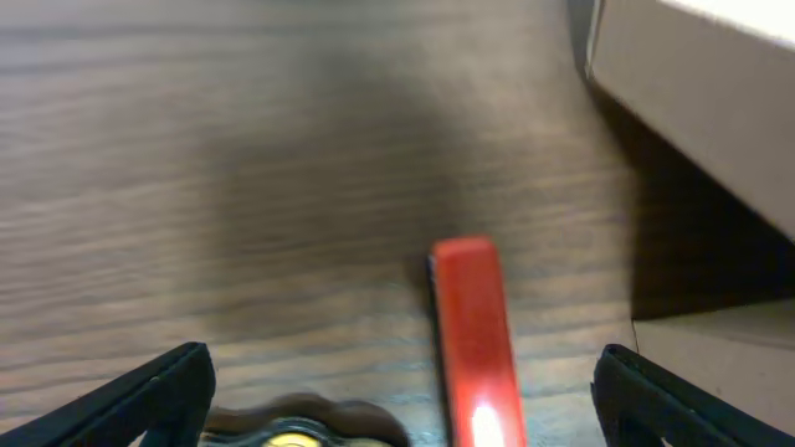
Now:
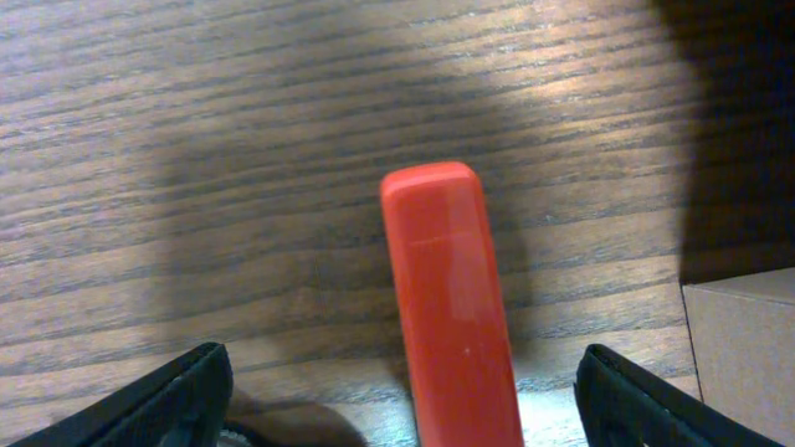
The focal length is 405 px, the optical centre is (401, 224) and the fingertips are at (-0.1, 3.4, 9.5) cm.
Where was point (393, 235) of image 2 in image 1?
[443, 282]
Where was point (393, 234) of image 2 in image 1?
[443, 281]
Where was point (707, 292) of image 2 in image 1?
[655, 327]
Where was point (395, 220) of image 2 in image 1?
[444, 273]
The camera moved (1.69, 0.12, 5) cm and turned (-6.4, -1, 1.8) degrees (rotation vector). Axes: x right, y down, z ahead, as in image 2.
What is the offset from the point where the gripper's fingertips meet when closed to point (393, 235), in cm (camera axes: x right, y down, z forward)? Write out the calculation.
Match in image 1: (443, 282)
Lens distortion: small
With the camera's turn undone = (443, 282) rotated by (6.4, 1, -1.8) degrees = (451, 235)
Disparity in x = 451 - 393 = 58 px
Pixels from centre = 451 - 401 = 50 px
Depth = (focal length × move right - pixels from centre × move ahead) / disparity = (405 × 1.69 - 50 × 5) / 58 = (684.45 - 250) / 58 = 434.45 / 58 = 7.5 cm
Right of the camera = (x - centre x) × depth / focal length = (393 - 401) × 7.5 / 405 = -0.1 cm
Down from the camera = (y - centre y) × depth / focal length = (235 - 224) × 7.5 / 405 = 0.2 cm
Offset = (right, down, depth) - fingertips = (-0.1, 0.2, 7.5) - (-0.1, 3.4, 9.5) = (0.0, -3.2, -2.0) cm
Between the fingers? no
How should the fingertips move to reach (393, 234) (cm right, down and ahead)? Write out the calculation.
Match in image 1: (443, 281)
Lens distortion: small
With the camera's turn undone = (443, 281) rotated by (6.4, 1, -1.8) degrees = (451, 234)
Disparity in x = 451 - 393 = 58 px
Pixels from centre = 451 - 401 = 50 px
Depth = (focal length × move right - pixels from centre × move ahead) / disparity = (405 × 1.69 - 50 × 5) / 58 = (684.45 - 250) / 58 = 434.45 / 58 = 7.5 cm
Right of the camera = (x - centre x) × depth / focal length = (393 - 401) × 7.5 / 405 = -0.1 cm
Down from the camera = (y - centre y) × depth / focal length = (234 - 224) × 7.5 / 405 = 0.2 cm
Offset = (right, down, depth) - fingertips = (-0.1, 0.2, 7.5) - (-0.1, 3.4, 9.5) = (0.0, -3.2, -2.0) cm
Between the fingers? no
